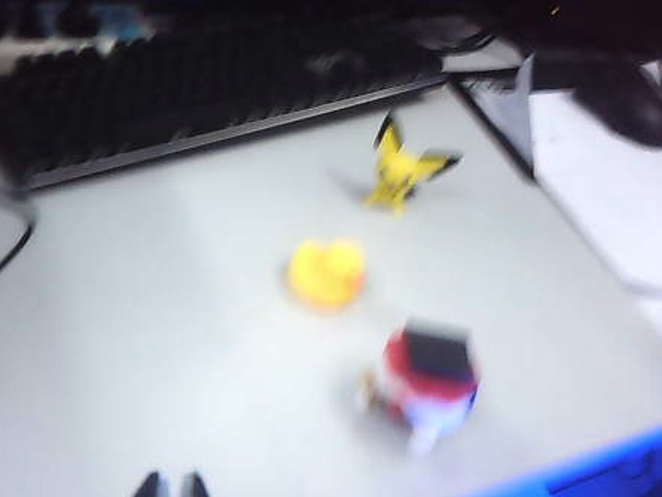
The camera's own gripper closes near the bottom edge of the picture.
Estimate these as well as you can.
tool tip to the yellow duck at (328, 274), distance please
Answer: 34.9 centimeters
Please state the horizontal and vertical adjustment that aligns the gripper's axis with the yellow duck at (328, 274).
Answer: right by 6.3 centimeters, down by 16.7 centimeters
